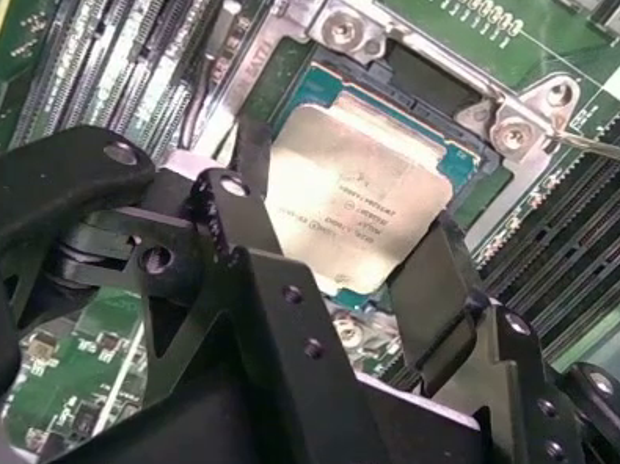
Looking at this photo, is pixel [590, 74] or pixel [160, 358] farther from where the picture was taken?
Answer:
pixel [590, 74]
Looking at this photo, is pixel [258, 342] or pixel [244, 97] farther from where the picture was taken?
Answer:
pixel [244, 97]
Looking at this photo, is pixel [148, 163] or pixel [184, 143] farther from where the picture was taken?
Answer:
pixel [184, 143]
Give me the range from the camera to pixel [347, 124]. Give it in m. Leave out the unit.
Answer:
0.136
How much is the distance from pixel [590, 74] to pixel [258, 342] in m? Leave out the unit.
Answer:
0.109
